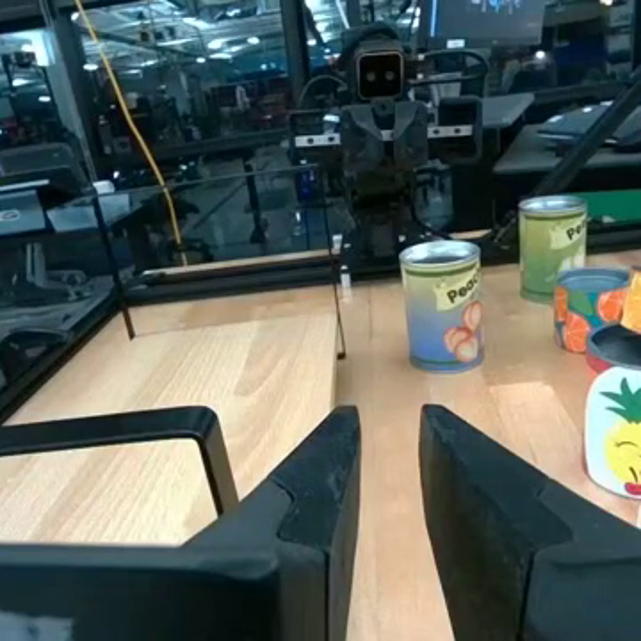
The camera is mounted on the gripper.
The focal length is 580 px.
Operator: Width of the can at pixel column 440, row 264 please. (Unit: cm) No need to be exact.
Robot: 6 centimeters
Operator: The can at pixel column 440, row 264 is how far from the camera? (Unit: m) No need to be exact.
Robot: 0.48 meters
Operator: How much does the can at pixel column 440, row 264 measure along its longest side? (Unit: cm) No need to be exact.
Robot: 11 centimeters
